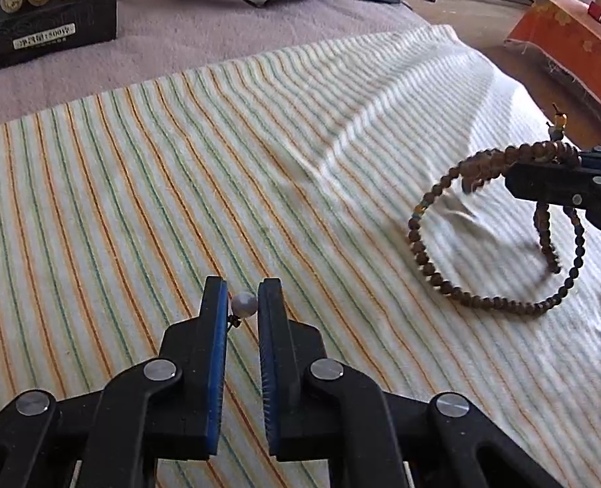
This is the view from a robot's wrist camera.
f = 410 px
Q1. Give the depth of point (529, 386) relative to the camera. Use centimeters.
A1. approx. 17.6 centimeters

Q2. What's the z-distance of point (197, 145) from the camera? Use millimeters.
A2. approx. 205 millimeters

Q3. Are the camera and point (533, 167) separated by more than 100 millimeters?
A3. yes

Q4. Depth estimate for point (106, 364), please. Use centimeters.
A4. approx. 13.4 centimeters

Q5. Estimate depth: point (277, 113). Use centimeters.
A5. approx. 23.6 centimeters

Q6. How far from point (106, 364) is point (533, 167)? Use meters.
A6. approx. 0.198 meters

